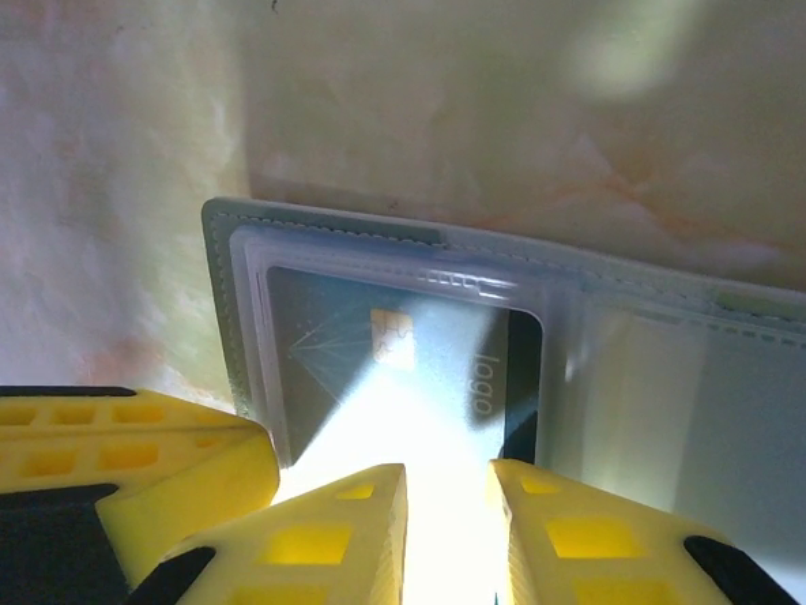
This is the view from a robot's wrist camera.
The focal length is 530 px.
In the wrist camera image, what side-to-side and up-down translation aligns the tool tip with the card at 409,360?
0.7 cm to the left, then 2.0 cm up
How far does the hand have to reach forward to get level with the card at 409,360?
0.9 cm
